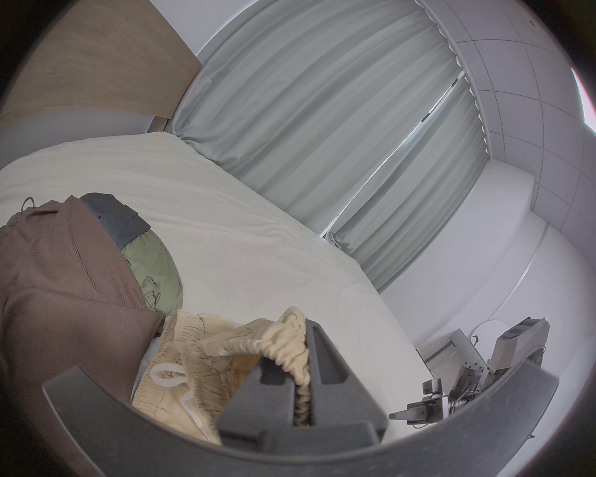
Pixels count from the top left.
The distance from the camera to point (382, 211) comes out to 1.37 m.
In camera coordinates, point (192, 131) has a depth of 0.78 m.
The distance of point (371, 189) from point (351, 338) is about 1.18 m.
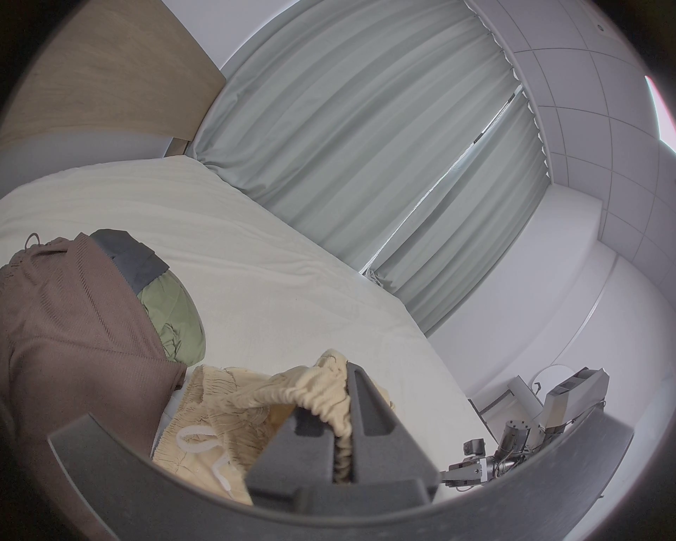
The distance from the camera to point (325, 217) comes out to 1.17 m.
In camera coordinates, point (407, 223) has a depth of 1.30 m.
The distance of point (407, 223) from point (468, 332) is about 1.51 m.
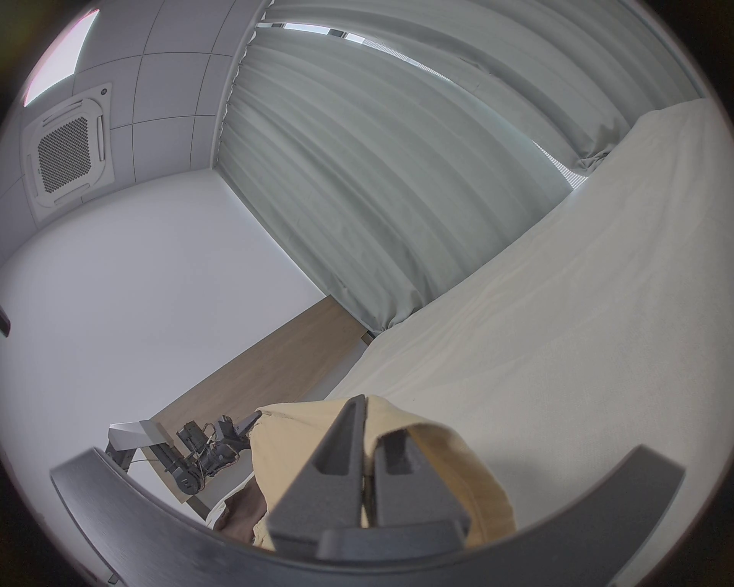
The distance from the camera to point (455, 210) comes out to 0.82 m.
In camera coordinates, point (410, 240) has a depth of 1.01 m.
The distance of point (410, 240) from point (479, 137) is about 0.59 m.
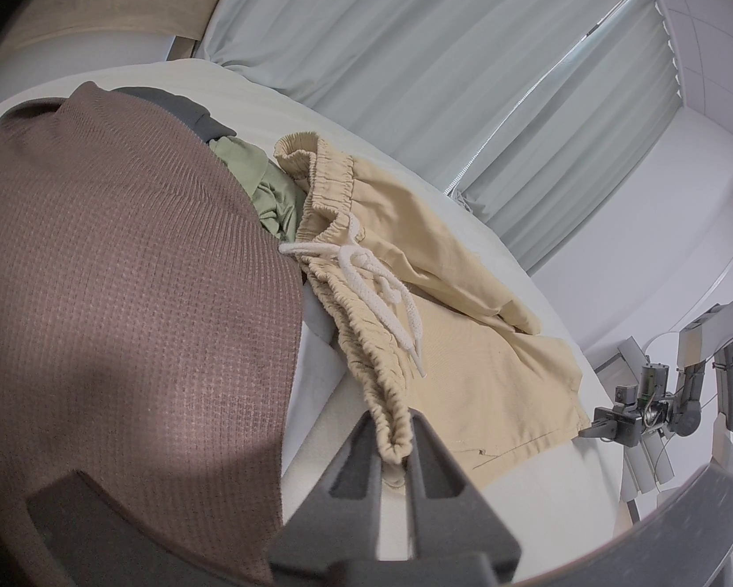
The distance from the camera to point (473, 202) comes out to 1.29 m.
In camera coordinates, point (438, 250) has a depth of 0.18 m.
The distance of point (473, 202) from point (565, 214) is about 0.94 m.
